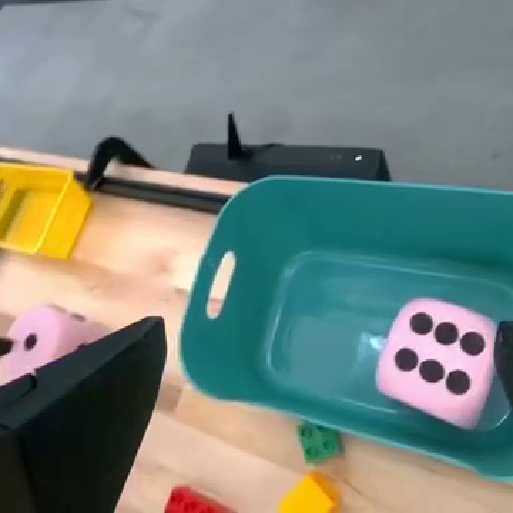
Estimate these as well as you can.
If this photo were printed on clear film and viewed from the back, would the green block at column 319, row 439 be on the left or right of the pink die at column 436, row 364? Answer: Right
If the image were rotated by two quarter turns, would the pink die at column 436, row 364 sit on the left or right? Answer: Left
